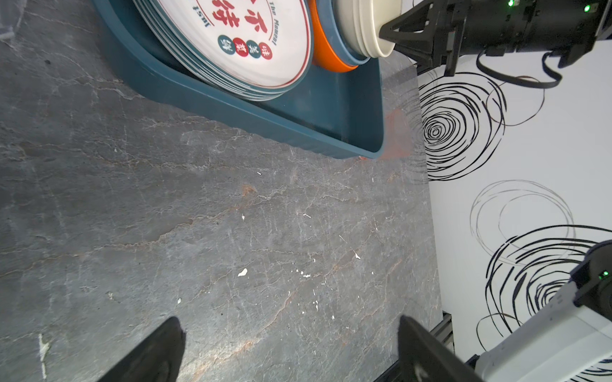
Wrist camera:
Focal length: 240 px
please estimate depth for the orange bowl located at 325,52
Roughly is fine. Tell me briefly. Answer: Along the camera's viewing axis, the orange bowl located at 325,52 is 32cm out.
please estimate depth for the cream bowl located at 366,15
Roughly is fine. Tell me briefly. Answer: Along the camera's viewing axis, the cream bowl located at 366,15 is 29cm out.
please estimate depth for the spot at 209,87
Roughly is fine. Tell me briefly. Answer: Along the camera's viewing axis, the spot at 209,87 is 16cm out.
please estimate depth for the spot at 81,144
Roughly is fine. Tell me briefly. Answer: Along the camera's viewing axis, the spot at 81,144 is 16cm out.
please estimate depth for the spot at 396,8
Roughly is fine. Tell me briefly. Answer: Along the camera's viewing axis, the spot at 396,8 is 34cm out.
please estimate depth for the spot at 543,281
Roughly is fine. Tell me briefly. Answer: Along the camera's viewing axis, the spot at 543,281 is 60cm out.
